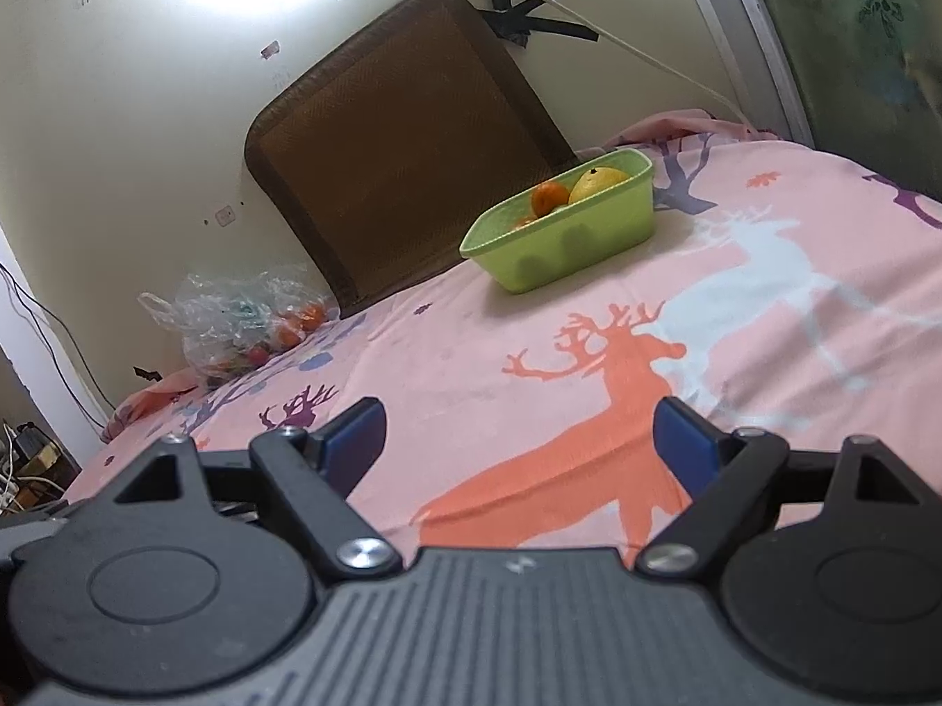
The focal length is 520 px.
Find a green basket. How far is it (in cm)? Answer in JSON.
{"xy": [612, 221], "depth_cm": 39.0}
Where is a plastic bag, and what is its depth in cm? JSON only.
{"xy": [234, 324], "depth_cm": 65.8}
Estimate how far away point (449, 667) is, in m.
0.039
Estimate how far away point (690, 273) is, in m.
0.317
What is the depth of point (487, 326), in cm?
39.7
